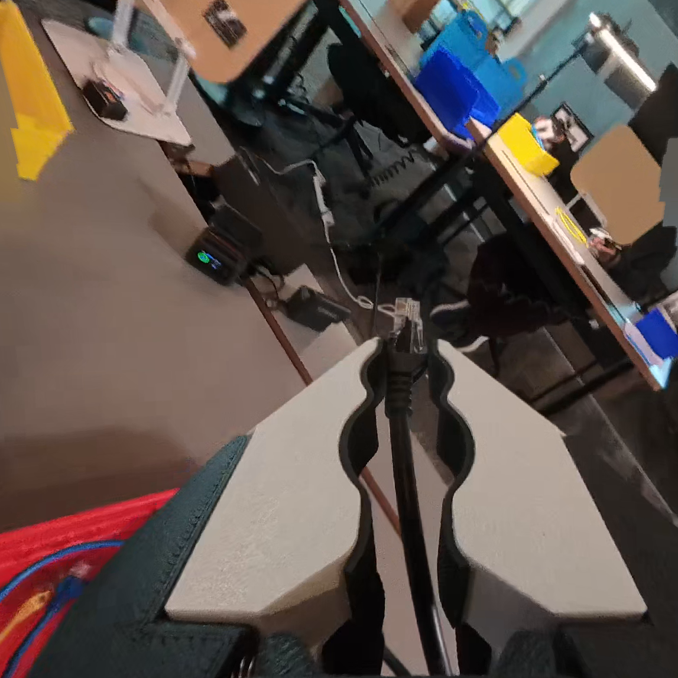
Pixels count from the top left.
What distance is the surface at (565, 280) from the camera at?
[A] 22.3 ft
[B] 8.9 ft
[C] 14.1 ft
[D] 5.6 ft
D
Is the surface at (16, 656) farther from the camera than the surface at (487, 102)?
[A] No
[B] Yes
A
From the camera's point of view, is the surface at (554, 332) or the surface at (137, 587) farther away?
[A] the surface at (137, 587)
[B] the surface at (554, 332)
B
